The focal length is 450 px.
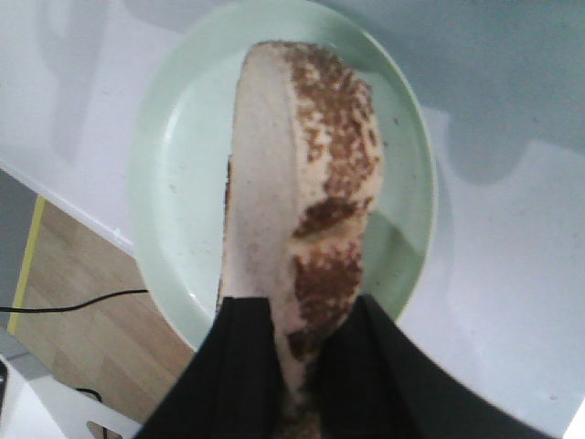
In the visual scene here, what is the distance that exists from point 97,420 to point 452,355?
0.38 metres

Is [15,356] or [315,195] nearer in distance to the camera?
[315,195]

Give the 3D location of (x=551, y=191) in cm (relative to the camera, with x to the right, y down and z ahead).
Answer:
(10.3, -0.7, 17.9)

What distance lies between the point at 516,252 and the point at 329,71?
13.1cm

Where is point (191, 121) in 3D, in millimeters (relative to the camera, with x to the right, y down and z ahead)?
(-59, -53, 271)

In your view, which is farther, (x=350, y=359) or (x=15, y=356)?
(x=15, y=356)

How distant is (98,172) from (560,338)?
0.30 metres

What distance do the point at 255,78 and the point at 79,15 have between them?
0.28 meters

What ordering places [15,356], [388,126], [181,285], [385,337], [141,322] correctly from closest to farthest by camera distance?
[385,337] → [388,126] → [181,285] → [15,356] → [141,322]

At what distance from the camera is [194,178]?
0.27 meters

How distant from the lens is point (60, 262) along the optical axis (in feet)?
5.84

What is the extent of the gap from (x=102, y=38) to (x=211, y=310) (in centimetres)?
20.8

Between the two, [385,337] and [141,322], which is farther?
[141,322]

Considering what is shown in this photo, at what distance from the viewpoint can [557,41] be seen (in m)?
0.18

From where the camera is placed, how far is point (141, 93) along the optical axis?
30.2 cm

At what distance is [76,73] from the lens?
13.34 inches

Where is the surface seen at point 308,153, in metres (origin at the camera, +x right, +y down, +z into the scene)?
(0.004, -0.011, 0.089)

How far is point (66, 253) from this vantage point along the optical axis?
175.9 centimetres

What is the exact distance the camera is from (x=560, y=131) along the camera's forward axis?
17.7cm

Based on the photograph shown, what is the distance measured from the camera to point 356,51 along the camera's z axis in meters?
0.20

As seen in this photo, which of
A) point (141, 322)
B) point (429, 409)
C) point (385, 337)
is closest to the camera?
point (429, 409)

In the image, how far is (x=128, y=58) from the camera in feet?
1.01

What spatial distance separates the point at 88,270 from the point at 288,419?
1763mm
